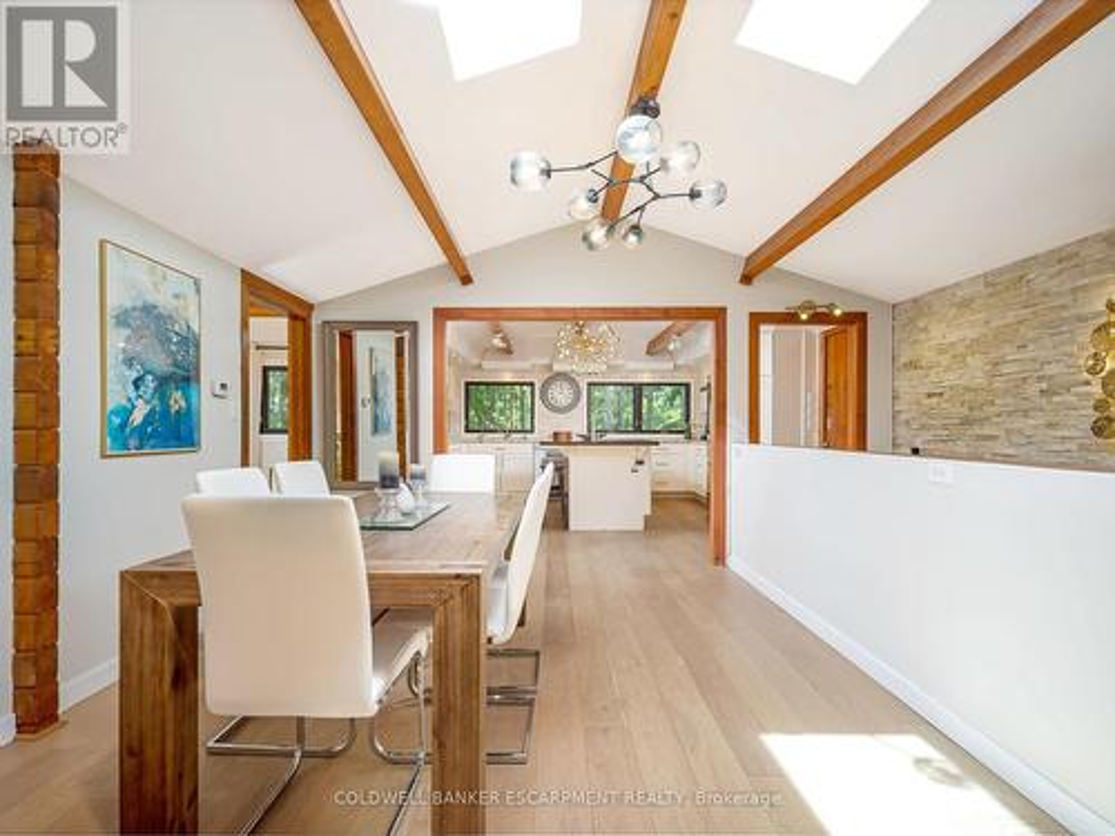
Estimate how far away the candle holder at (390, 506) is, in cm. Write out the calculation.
Endpoints: (389, 488), (389, 522)
Actual size: about 13.8 cm
Apparent size = 522 - 488 = 34 px
Focal length: about 570 px
Depth = focal length * actual size / apparent size = 570 * 13.8 / 34 = 231.4 cm
